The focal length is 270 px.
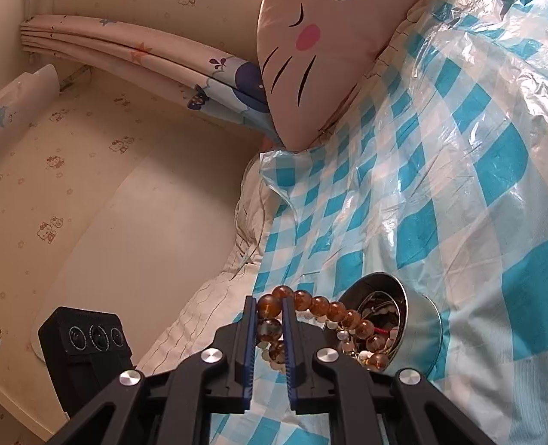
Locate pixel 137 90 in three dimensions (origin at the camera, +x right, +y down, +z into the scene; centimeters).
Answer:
(-76.0, -76.3, 121.9)

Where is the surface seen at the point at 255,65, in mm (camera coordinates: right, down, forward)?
(-69, -635, 930)

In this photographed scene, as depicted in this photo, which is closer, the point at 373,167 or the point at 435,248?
the point at 435,248

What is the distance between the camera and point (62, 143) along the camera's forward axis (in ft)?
3.13

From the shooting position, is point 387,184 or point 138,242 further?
point 138,242

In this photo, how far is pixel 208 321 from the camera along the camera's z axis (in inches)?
21.93

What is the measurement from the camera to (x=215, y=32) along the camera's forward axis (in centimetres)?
90.6

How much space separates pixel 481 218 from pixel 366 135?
43.7 centimetres

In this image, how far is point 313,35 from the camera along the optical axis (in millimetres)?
623

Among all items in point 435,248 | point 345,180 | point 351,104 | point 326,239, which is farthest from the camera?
point 351,104

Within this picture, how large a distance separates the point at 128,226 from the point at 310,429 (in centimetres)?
95.1

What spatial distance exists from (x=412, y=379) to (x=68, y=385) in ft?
0.57

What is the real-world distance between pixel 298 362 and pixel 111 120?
1488mm

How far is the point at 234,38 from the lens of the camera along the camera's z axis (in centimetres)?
91.0

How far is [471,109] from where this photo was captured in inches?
8.00

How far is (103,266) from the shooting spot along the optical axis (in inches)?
31.86

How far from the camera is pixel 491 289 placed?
11.8 cm
